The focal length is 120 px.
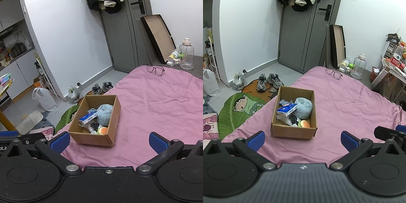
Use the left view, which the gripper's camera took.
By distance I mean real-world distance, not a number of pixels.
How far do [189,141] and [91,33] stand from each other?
160.7 centimetres

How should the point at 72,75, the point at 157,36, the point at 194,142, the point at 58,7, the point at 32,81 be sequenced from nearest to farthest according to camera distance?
the point at 194,142, the point at 157,36, the point at 58,7, the point at 72,75, the point at 32,81

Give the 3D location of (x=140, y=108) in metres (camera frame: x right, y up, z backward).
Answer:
(0.176, -0.031, -0.541)

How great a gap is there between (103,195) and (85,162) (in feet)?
1.37

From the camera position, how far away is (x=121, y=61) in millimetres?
1730

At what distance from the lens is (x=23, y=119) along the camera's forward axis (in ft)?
5.17

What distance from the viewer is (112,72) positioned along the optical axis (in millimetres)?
1887

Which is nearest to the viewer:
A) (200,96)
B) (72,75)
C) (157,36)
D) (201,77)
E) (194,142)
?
(194,142)

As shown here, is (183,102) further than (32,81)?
No

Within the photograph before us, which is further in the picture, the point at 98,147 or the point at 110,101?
the point at 110,101

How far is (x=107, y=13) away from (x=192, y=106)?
135.8cm

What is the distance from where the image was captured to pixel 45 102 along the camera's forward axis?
1413mm

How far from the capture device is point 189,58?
0.67 meters

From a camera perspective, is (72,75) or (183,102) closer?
(183,102)

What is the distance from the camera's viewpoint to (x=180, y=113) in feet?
1.45

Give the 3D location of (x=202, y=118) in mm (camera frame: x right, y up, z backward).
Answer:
(409, -70, -371)

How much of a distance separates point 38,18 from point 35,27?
10.6cm

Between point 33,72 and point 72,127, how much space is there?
2266 mm

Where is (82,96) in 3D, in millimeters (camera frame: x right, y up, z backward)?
(-242, 68, -1554)

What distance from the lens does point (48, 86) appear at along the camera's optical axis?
5.894 feet

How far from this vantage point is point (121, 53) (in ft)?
5.36

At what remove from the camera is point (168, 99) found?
52.7cm

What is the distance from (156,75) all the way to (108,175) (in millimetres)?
747
